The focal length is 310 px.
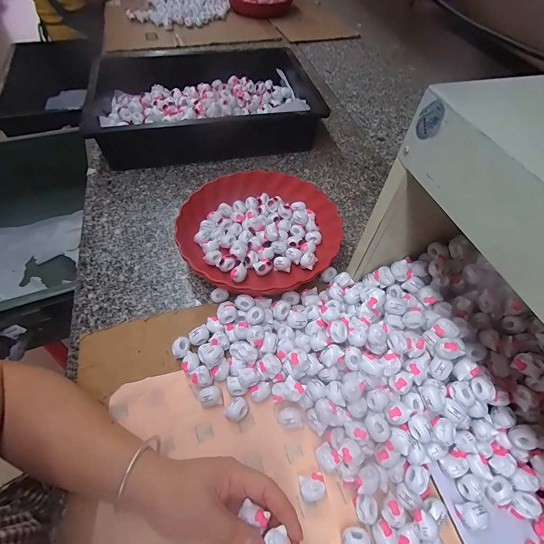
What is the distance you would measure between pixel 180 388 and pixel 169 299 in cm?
13.0

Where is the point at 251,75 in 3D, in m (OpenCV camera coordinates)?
(-0.049, -0.458, 0.718)

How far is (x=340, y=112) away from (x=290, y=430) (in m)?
0.70

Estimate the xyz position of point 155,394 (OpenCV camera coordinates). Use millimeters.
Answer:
(-134, 142, 356)

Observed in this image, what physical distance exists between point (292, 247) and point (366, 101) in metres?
0.55

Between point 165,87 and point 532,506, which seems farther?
point 165,87

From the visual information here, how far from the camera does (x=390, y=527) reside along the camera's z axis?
28.6 centimetres

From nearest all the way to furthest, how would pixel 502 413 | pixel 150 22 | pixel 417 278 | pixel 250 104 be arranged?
pixel 502 413, pixel 417 278, pixel 250 104, pixel 150 22

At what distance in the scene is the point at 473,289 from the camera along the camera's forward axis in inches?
14.99

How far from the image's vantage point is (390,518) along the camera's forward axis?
0.29 metres

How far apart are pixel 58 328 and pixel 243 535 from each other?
54.0cm

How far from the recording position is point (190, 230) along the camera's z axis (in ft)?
1.54

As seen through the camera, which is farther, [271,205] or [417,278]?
[271,205]

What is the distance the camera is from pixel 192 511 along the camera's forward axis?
0.24 meters

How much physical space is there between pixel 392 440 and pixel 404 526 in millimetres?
75

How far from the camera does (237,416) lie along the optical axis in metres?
0.34

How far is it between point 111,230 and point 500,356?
0.56 metres

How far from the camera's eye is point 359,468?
30.5 cm

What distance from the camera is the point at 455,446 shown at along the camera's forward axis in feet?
1.05

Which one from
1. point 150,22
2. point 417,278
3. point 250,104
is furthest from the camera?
point 150,22

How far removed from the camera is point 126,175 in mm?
581

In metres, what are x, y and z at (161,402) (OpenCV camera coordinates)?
(-0.127, 0.150, 0.354)
